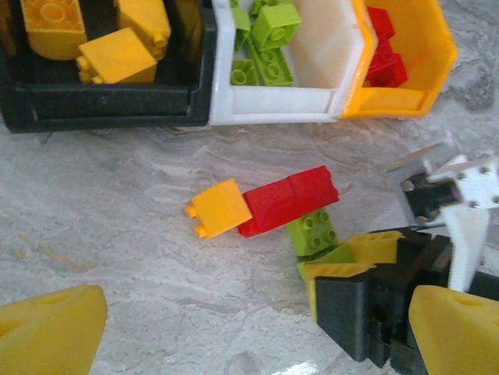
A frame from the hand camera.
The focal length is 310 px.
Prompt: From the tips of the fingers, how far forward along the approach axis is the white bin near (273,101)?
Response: 17.4 cm

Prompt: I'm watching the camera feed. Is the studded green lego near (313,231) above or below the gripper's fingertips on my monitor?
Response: above

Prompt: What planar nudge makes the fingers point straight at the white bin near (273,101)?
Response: 1.2 cm to the right, then 3.0 cm up

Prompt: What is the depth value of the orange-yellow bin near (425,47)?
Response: 30.7 cm

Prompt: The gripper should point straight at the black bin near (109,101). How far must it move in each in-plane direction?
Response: 9.2 cm to the left, then 3.9 cm up

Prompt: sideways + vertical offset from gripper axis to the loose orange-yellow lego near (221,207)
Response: 2.4 cm to the left, then 2.9 cm down

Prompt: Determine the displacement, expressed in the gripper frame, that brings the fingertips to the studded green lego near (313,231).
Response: 4.6 cm to the right, then 6.6 cm down, then 13.8 cm forward

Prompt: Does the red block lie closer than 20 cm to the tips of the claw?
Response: yes

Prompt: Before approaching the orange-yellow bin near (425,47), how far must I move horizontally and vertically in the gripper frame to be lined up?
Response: 17.0 cm to the right, then 6.8 cm up

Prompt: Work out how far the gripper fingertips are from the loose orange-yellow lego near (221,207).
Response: 11.8 cm

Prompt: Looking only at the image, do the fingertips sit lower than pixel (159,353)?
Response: no

